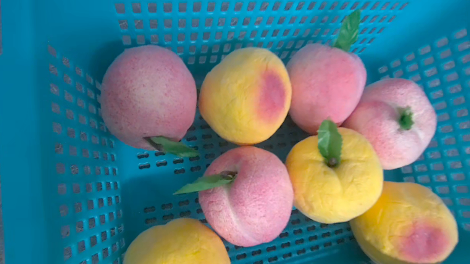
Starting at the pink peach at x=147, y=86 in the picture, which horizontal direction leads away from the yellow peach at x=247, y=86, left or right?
left
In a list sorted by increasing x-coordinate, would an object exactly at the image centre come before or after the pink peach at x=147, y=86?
after
